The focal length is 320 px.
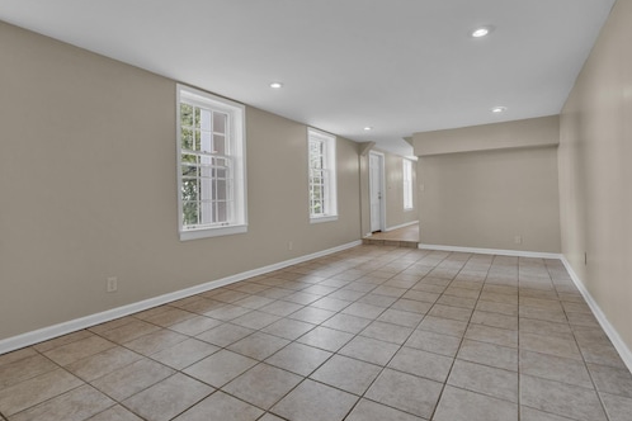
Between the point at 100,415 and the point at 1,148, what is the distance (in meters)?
2.01

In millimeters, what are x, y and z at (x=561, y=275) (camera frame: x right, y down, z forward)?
(3284, 862, 4342)

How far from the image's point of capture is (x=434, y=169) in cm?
647

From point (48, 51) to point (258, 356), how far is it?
2905 millimetres

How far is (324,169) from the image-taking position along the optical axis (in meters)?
6.39

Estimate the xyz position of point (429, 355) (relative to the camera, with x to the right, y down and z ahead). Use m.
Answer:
(0.79, 1.00, 2.28)

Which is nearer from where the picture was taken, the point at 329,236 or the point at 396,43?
the point at 396,43

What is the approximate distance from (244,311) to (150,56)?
255 cm

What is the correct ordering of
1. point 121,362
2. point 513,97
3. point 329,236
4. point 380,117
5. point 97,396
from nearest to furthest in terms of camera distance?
point 97,396
point 121,362
point 513,97
point 380,117
point 329,236

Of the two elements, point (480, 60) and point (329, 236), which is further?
point (329, 236)

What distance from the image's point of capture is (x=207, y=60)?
9.71ft

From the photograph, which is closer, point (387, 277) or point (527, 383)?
point (527, 383)

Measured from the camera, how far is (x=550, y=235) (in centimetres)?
551

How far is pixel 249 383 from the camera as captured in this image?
197cm

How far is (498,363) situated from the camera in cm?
217

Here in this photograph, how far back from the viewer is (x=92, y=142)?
2797mm

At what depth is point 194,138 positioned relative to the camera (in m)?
3.86

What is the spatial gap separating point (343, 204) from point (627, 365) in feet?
16.3

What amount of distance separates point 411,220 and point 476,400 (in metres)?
9.30

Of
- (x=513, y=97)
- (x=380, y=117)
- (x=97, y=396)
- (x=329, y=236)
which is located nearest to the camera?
(x=97, y=396)

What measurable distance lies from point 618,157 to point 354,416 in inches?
93.1

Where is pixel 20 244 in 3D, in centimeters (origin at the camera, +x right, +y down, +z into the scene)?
(-223, 25, 242)

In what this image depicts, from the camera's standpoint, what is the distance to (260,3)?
2092mm
